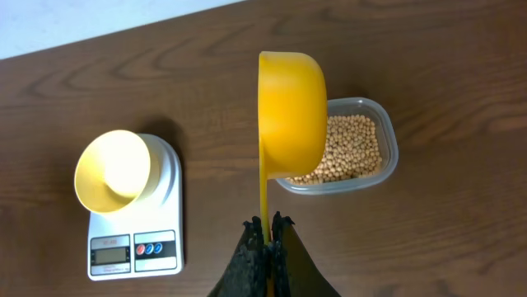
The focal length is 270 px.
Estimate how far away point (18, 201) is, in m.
0.480
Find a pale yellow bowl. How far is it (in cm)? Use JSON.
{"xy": [118, 165], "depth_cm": 41.6}
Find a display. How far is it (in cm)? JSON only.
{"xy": [110, 255], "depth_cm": 40.2}
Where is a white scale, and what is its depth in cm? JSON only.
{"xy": [134, 238], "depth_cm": 40.1}
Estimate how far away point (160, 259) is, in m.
0.389
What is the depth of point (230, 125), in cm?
45.4
